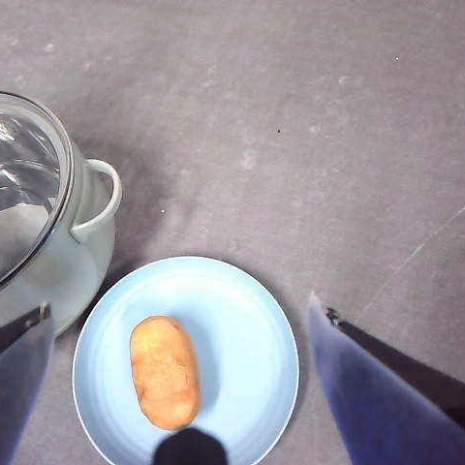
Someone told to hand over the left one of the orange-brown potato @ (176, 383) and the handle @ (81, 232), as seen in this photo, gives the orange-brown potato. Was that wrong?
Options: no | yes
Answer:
yes
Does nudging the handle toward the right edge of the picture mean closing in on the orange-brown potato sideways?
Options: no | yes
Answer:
yes
